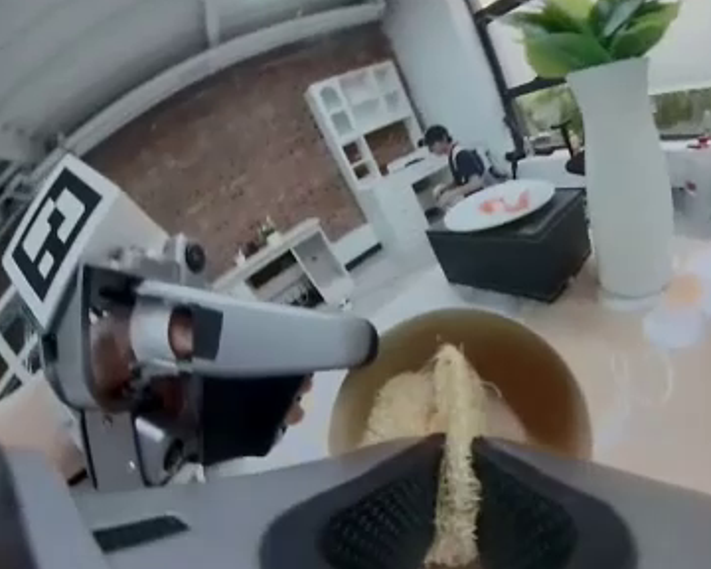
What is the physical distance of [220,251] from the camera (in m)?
3.149

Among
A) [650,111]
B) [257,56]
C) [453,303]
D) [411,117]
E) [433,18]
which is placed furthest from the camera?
[411,117]

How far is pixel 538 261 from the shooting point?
27.1cm

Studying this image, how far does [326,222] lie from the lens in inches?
134.95

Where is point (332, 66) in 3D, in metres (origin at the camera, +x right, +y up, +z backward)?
(-0.399, 2.407, -3.034)

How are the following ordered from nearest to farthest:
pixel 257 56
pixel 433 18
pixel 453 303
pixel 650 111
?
pixel 650 111 < pixel 453 303 < pixel 433 18 < pixel 257 56

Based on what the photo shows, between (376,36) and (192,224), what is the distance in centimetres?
290.9

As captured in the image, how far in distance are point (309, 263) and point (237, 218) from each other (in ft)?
2.867

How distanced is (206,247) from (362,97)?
2238mm

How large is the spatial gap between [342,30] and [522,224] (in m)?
3.906

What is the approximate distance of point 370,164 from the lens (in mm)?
3238

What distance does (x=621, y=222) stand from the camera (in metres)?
0.196

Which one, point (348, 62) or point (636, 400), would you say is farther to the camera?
point (348, 62)

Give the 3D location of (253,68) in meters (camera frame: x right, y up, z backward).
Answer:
(-1.186, 2.182, -2.835)

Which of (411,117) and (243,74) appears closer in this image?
(243,74)

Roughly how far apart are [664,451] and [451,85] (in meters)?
3.555

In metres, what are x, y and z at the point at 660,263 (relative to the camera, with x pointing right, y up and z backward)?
(0.283, 0.022, -0.184)

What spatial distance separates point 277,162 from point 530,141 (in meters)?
2.642

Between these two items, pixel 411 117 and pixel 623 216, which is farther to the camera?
pixel 411 117

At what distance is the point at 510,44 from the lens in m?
2.127

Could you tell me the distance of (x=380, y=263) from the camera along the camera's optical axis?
132.28 inches

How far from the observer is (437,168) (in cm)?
321.7

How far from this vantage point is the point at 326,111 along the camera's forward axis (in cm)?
289.7
